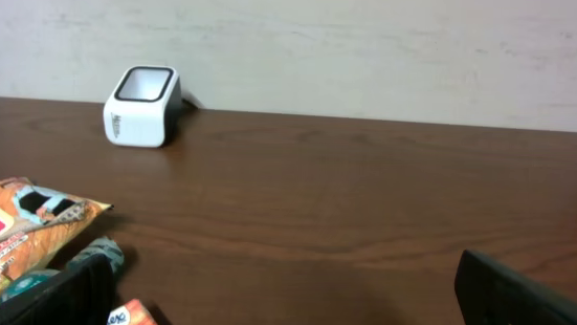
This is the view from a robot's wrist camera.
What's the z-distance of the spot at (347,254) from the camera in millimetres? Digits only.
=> 324
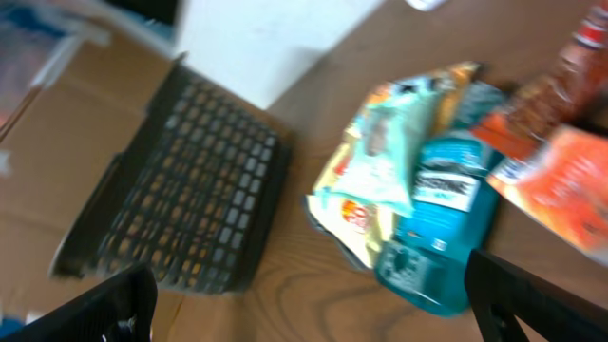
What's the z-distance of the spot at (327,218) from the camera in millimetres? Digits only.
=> 318
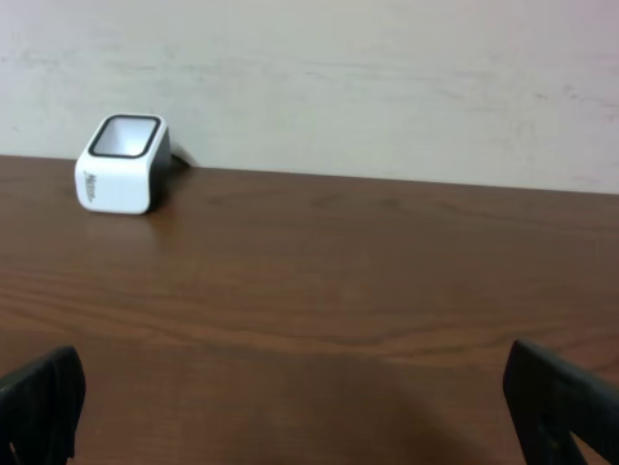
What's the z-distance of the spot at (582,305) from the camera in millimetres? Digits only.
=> 385
